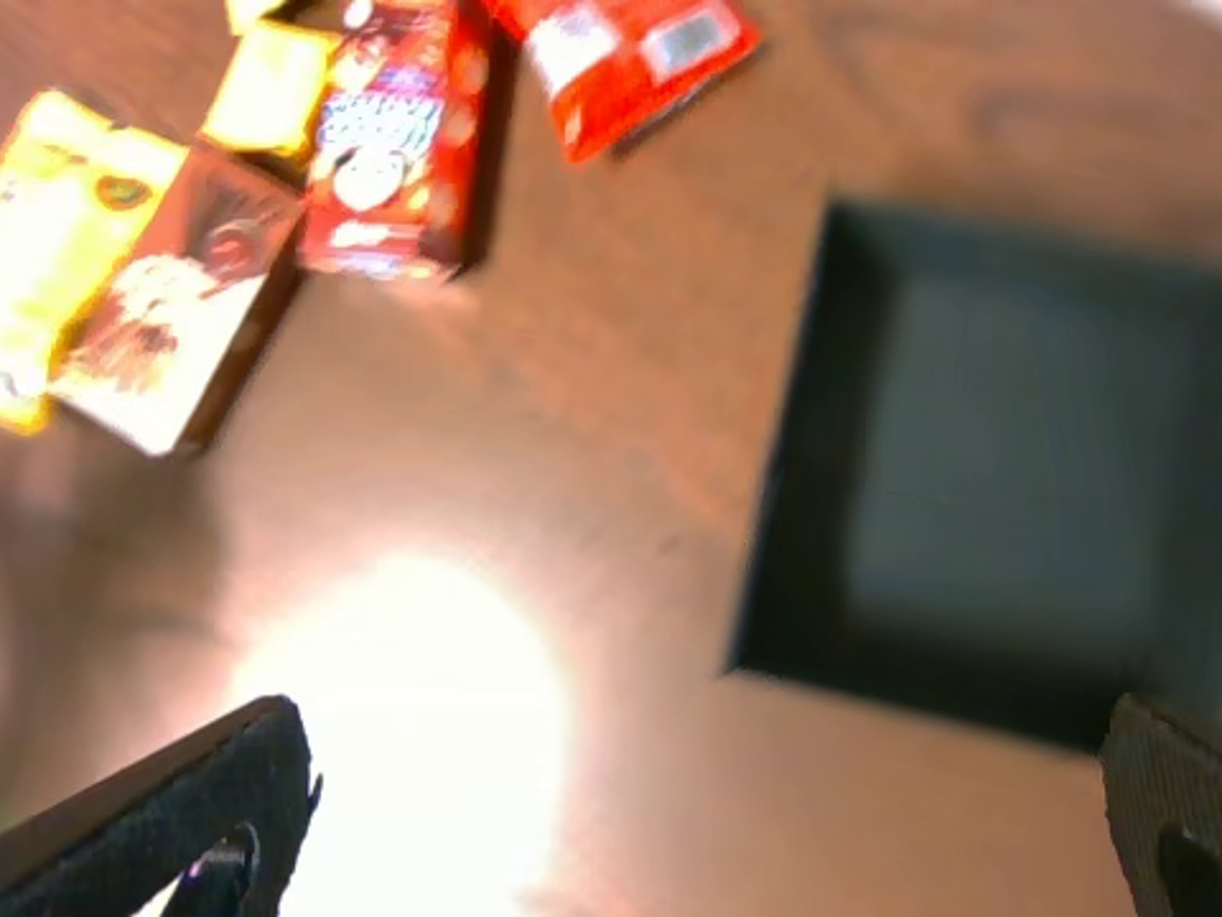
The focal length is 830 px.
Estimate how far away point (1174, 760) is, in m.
0.081
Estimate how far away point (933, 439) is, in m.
0.391
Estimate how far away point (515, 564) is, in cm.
40.9
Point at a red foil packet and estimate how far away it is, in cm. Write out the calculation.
Pixel: (400, 115)
Edges: (320, 125), (474, 145)
Size in pixels = sqrt((474 - 320)^2 + (145 - 125)^2) = 155 px
True size: about 7.5 cm
Distance = focal length * true size / size in pixels = 830 * 7.5 / 155 = 40.2 cm
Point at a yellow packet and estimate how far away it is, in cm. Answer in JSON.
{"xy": [67, 199], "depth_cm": 44.0}
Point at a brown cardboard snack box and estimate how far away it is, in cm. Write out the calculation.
Pixel: (189, 306)
Edges: (118, 433), (265, 177)
Size in pixels = sqrt((265 - 118)^2 + (433 - 177)^2) = 295 px
True size: about 15.0 cm
Distance = focal length * true size / size in pixels = 830 * 15.0 / 295 = 42.2 cm
